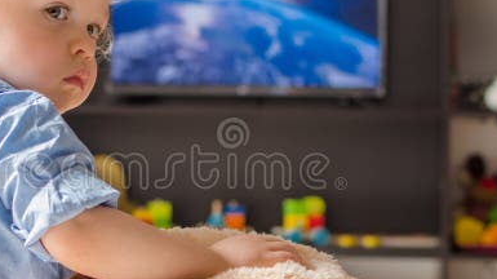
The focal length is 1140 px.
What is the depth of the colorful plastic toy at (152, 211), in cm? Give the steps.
Endpoints: (131, 212), (173, 212)
True size ≈ 12.4 cm
Apparent size = 173 - 131 = 42 px
Depth = focal length * true size / apparent size = 1140 * 12.4 / 42 = 336.6 cm
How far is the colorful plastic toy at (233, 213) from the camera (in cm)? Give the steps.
Endpoints: (234, 199), (235, 229)
True size ≈ 8.8 cm
Apparent size = sqrt((235 - 234)^2 + (229 - 199)^2) = 30 px
Depth = focal length * true size / apparent size = 1140 * 8.8 / 30 = 334.4 cm
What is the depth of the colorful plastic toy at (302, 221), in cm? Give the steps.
Endpoints: (315, 195), (315, 246)
True size ≈ 14.8 cm
Apparent size = 246 - 195 = 51 px
Depth = focal length * true size / apparent size = 1140 * 14.8 / 51 = 330.8 cm
